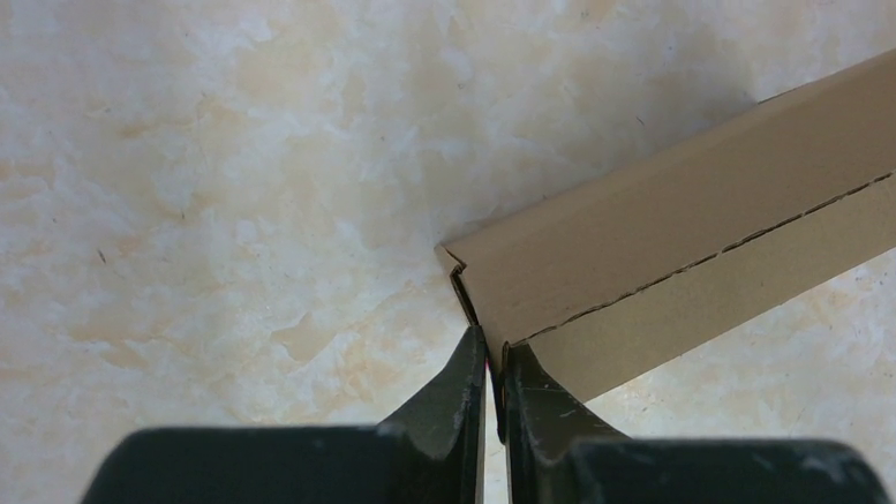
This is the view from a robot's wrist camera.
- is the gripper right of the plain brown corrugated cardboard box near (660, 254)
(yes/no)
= No.
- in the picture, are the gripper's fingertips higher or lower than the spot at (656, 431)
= Higher.
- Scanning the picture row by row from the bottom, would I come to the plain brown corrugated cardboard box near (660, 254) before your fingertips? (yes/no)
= No.
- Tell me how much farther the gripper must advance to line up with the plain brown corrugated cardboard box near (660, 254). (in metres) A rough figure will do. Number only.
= 0.02
